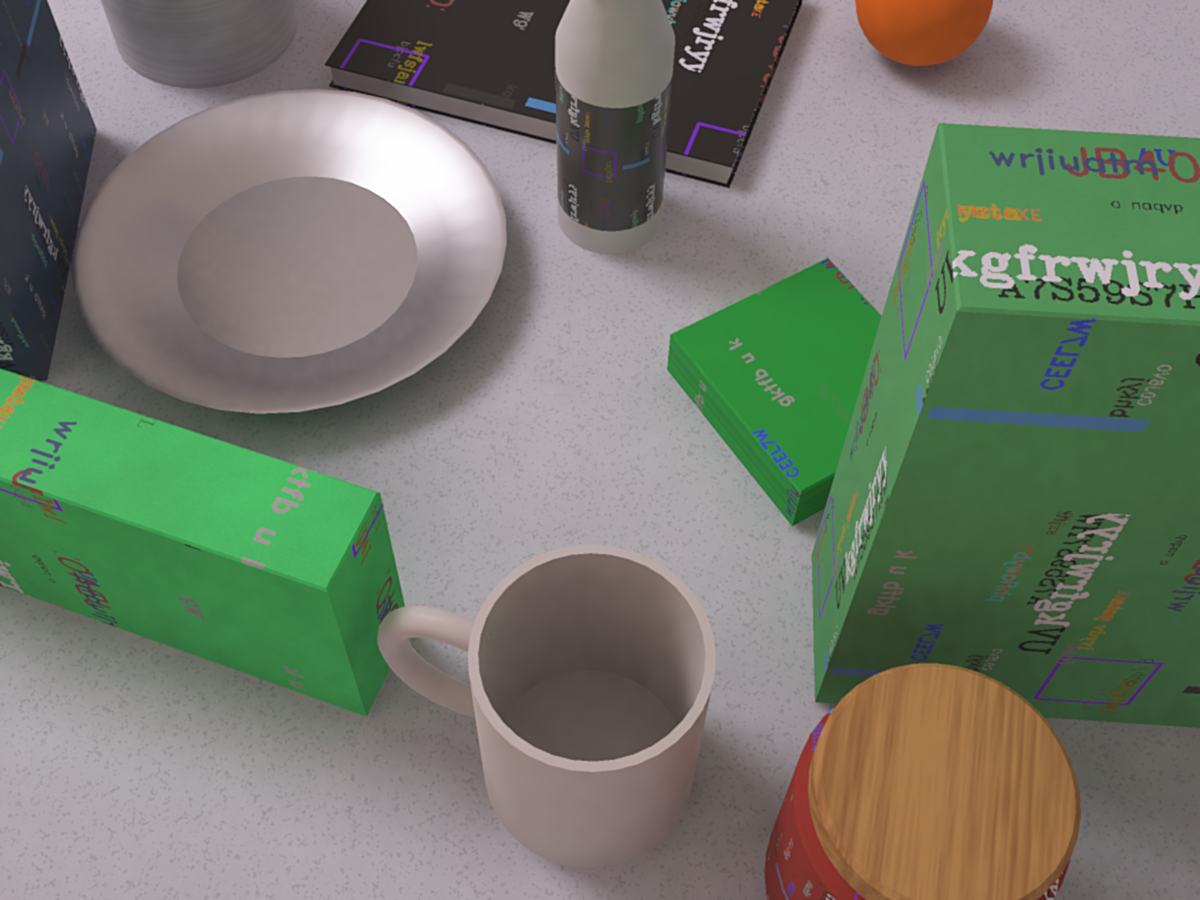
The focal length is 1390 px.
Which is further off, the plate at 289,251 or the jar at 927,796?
plate
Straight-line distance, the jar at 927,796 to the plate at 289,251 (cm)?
36.7
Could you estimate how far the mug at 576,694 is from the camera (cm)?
49.4
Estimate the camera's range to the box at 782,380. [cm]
54.5
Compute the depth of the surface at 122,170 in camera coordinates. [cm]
60.9
